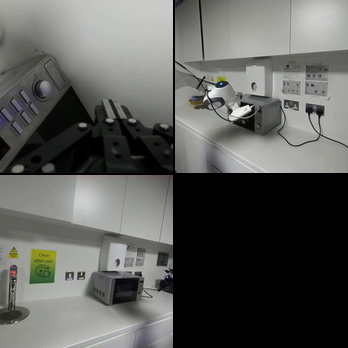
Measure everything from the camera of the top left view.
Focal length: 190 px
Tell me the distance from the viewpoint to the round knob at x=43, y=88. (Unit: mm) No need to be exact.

321 millimeters.

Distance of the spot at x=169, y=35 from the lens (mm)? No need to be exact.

281 millimeters.

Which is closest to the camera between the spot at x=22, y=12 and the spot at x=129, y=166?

The spot at x=129, y=166.

